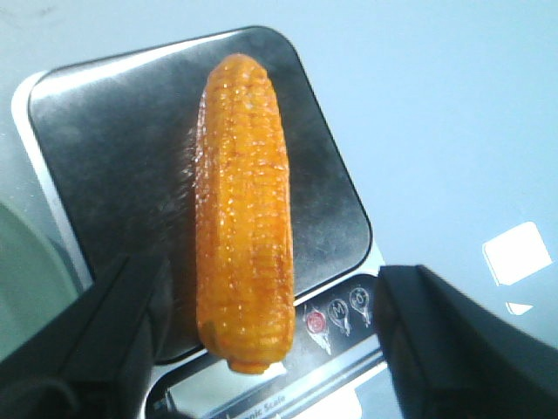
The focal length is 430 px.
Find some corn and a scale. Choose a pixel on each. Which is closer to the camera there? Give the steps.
Corn: pixel (245, 310), depth ~ 16.1 cm
Scale: pixel (113, 120), depth ~ 19.8 cm
Depths: 16.1 < 19.8
Closer: corn
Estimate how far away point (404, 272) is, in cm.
10.4
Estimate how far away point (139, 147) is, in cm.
19.9
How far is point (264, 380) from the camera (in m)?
0.210
